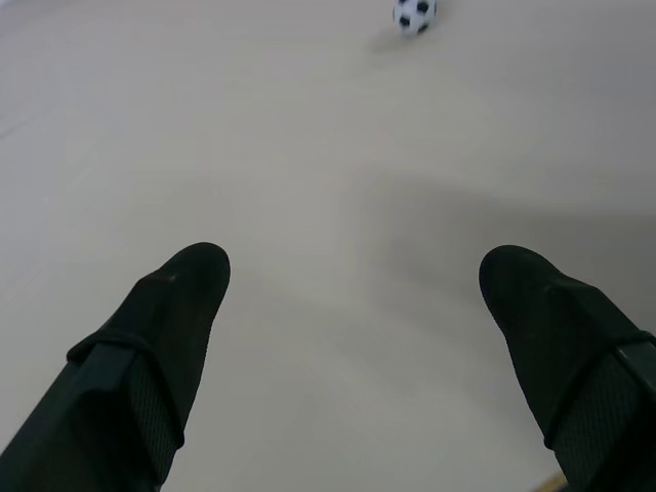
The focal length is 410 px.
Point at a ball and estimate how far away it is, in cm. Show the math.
Pixel: (415, 15)
Edge pixels: (394, 17), (435, 17)
Span in pixels = 435 - 394 = 41 px
True span: about 2.6 cm
Distance = focal length * true span / span in pixels = 410 * 2.6 / 41 = 26.0 cm
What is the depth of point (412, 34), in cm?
25.6
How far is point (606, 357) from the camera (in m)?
0.062
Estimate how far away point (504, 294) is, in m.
0.093
